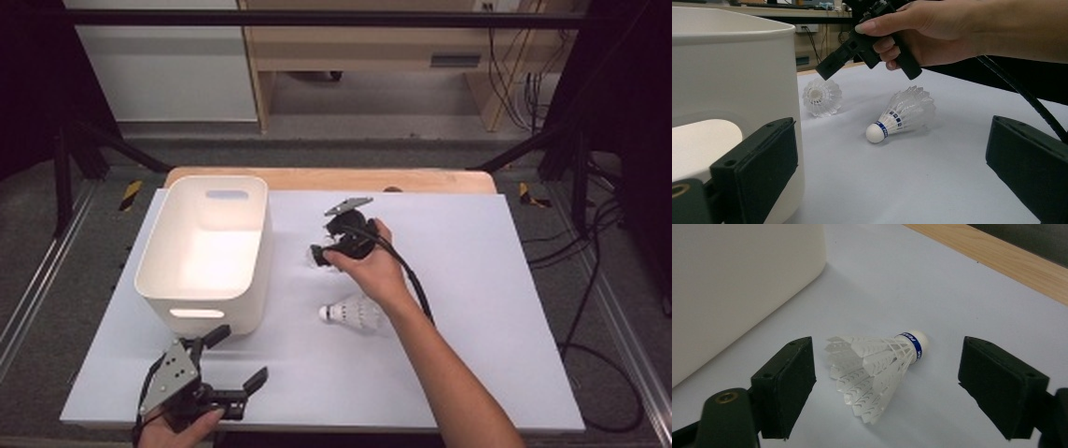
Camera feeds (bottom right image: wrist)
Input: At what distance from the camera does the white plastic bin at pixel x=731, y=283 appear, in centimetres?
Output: It's roughly 13.9 centimetres from the lens.
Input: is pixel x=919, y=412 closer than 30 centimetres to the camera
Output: yes
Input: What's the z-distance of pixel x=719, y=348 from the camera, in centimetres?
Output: I'd say 16.5 centimetres.
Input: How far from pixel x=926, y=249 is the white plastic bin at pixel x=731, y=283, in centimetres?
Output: 20.9 centimetres or so.
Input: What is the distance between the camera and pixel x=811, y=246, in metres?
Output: 0.179 metres.
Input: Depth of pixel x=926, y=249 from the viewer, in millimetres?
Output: It's roughly 248 millimetres from the lens.
